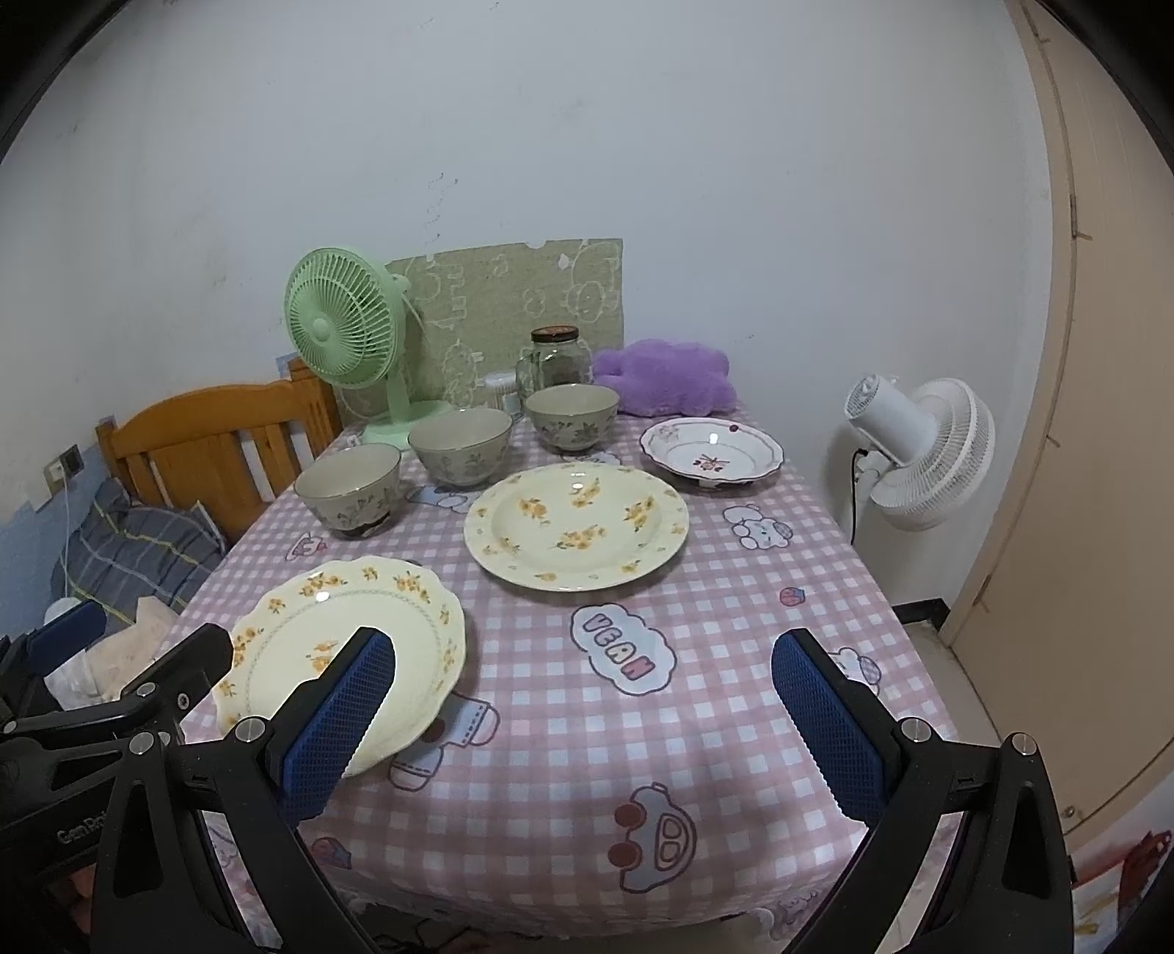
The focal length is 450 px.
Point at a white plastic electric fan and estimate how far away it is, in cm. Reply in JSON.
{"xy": [931, 439], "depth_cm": 57.6}
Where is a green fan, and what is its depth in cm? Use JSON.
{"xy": [344, 303], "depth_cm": 47.7}
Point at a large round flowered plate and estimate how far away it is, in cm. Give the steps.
Pixel: (564, 528)
Opposite edges: (464, 527), (687, 527)
Size in the image = 687 − 464 = 223 px
Physical size ≈ 20.0 cm
Depth = focal length × physical size / size in the image = 450 × 20.0 / 223 = 40.4 cm
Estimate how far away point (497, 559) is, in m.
0.363
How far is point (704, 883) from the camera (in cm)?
16.8
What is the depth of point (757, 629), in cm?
32.5
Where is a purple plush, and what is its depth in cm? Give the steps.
Pixel: (658, 379)
Opposite edges: (594, 378), (727, 376)
Size in the image = √((727 − 594)² + (378 − 376)²) = 133 px
Physical size ≈ 21.2 cm
Depth = focal length × physical size / size in the image = 450 × 21.2 / 133 = 71.7 cm
